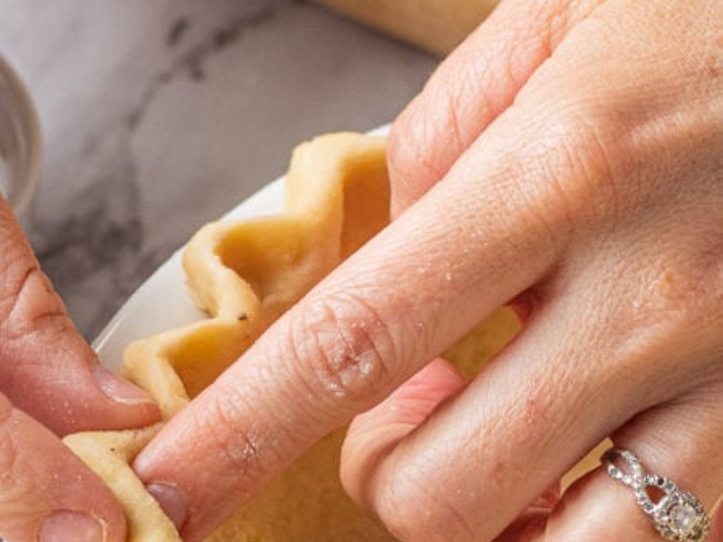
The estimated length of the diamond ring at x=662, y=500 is 0.019 metres.
